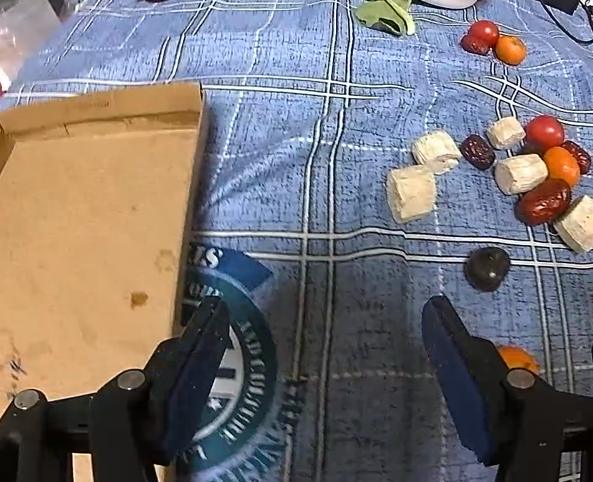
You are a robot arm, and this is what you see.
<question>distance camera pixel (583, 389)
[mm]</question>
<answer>172</answer>
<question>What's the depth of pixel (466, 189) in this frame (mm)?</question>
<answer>244</answer>
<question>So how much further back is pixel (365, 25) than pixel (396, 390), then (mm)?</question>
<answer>143</answer>
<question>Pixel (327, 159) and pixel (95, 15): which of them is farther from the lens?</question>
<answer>pixel (95, 15)</answer>
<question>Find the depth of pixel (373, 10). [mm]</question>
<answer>351</answer>
